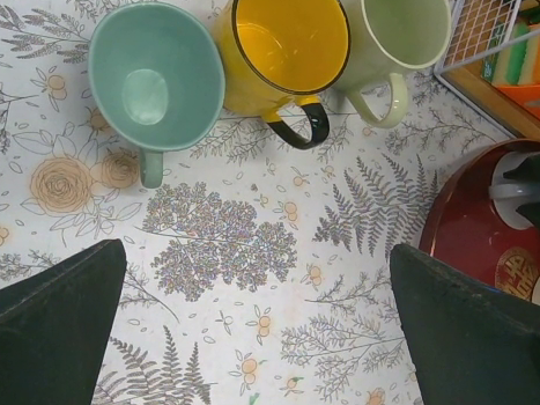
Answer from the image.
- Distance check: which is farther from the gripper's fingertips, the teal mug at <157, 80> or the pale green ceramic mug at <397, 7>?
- the pale green ceramic mug
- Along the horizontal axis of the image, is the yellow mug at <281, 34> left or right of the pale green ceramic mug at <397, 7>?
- left
